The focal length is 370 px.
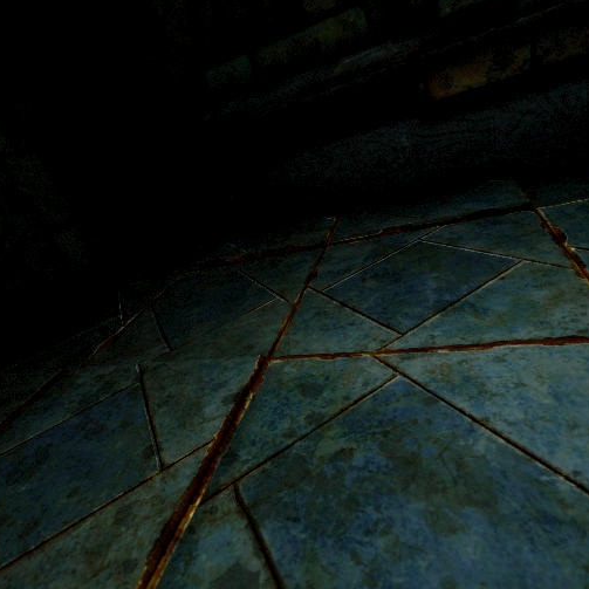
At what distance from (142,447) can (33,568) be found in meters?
0.32

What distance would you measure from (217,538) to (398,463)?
1.35ft

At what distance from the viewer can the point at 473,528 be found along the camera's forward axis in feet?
2.16

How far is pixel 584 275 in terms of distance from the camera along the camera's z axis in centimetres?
117

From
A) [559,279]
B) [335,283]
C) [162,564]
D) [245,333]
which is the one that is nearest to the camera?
[162,564]

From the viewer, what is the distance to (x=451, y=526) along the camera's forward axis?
67 cm

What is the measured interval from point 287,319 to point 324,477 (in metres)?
0.74

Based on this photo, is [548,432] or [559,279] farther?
[559,279]

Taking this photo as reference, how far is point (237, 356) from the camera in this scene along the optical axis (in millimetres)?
1369

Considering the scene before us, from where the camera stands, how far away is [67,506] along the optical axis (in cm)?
94

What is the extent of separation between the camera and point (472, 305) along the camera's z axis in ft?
3.98

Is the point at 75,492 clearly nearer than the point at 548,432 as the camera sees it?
No

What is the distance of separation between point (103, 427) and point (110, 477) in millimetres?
239

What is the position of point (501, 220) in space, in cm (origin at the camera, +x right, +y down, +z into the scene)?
(92, -33, 169)

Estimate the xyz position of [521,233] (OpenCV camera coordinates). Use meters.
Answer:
(0.91, -0.24, 1.53)

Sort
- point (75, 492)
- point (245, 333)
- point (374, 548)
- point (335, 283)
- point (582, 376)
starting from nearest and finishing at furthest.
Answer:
point (374, 548) < point (582, 376) < point (75, 492) < point (245, 333) < point (335, 283)

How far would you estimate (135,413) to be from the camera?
3.91 feet

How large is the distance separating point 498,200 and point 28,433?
2.18 m

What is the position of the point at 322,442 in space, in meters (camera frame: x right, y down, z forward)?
(0.07, 0.36, 0.92)

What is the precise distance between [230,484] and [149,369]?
68cm

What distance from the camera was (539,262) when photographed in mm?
1307

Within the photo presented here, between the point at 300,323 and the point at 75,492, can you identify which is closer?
the point at 75,492

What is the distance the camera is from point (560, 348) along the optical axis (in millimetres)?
949
